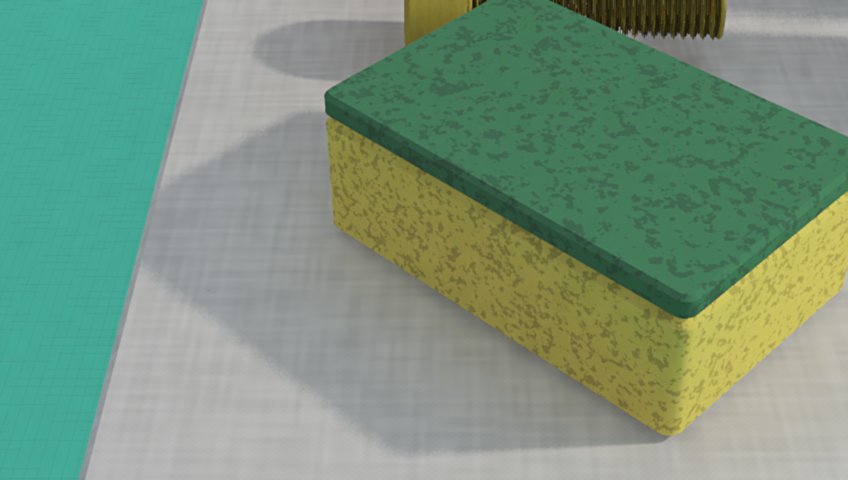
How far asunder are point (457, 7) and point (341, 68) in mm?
39

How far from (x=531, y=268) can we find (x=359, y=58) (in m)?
0.125

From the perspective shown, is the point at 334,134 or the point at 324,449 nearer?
the point at 324,449

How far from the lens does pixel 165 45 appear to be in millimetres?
1950

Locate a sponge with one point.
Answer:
(593, 200)

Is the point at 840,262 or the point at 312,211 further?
the point at 312,211

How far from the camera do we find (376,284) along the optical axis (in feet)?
1.027

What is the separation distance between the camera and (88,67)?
1910 millimetres

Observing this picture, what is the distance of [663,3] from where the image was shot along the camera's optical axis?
0.367m

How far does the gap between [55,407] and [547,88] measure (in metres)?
1.207

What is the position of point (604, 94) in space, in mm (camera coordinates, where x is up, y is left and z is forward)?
(31, -38, 301)

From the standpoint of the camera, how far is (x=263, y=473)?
27.2cm

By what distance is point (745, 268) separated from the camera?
0.262 metres

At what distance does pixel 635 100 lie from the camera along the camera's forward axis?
0.982 feet

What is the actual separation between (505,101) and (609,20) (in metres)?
0.080

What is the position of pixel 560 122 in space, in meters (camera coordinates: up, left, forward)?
(0.024, -0.028, 0.294)

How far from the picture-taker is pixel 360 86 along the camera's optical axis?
305mm

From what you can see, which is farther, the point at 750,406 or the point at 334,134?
the point at 334,134
